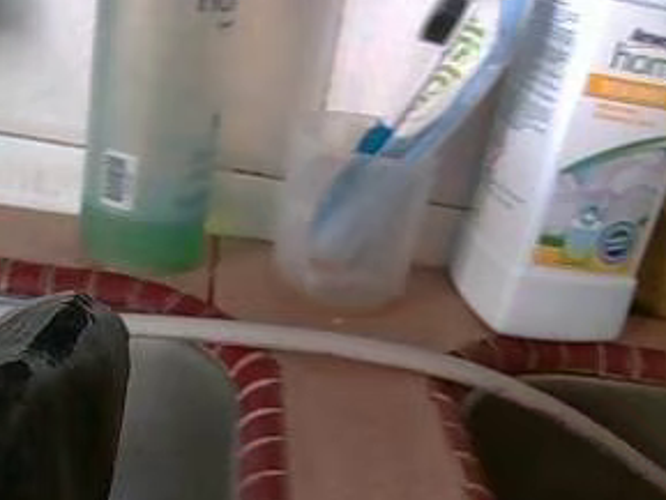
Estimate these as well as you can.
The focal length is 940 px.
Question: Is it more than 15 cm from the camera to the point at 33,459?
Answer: no

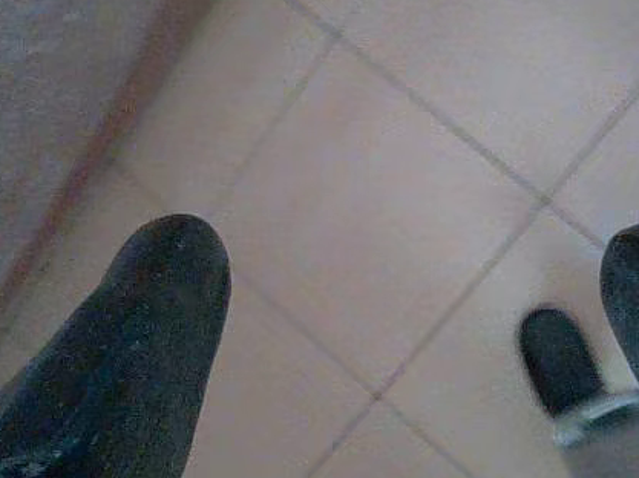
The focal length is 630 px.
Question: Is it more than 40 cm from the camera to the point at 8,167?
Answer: yes

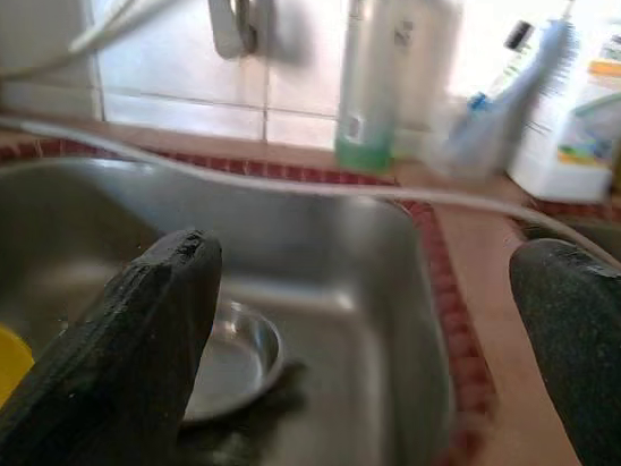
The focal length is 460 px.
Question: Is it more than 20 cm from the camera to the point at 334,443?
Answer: yes

